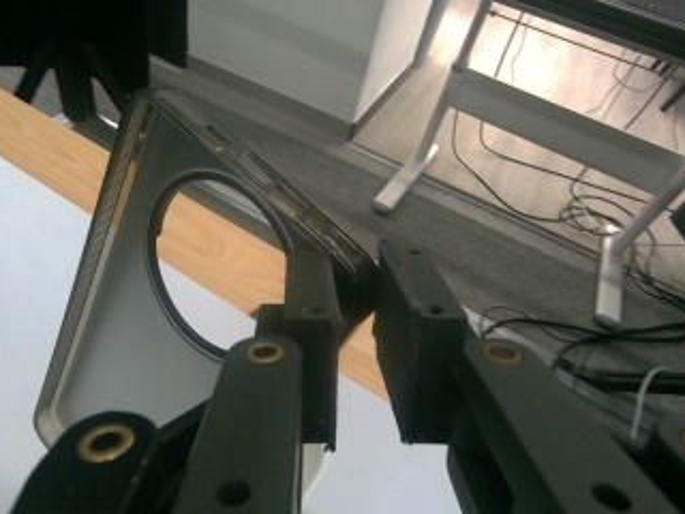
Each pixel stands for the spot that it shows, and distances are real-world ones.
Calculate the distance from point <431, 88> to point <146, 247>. 2.33 metres.
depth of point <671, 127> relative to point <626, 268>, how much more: 0.81 metres.
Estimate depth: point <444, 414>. 0.08 metres.
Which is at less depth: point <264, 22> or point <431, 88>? Point <264, 22>.
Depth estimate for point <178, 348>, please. 0.14 metres.
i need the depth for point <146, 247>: 0.13 metres.
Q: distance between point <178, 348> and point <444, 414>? 0.09 metres.
